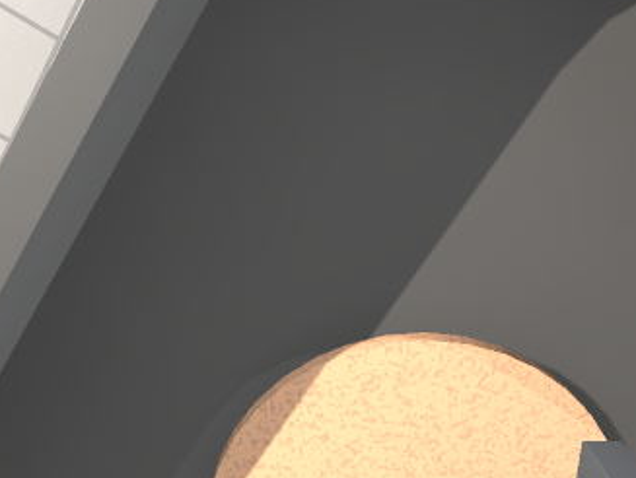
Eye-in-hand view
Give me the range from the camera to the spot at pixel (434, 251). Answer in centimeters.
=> Around 13.8 centimetres
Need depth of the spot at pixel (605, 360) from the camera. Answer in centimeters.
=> Around 14.5 centimetres
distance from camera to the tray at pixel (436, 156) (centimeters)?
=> Around 13.3 centimetres
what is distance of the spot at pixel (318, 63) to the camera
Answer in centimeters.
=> Around 12.8 centimetres
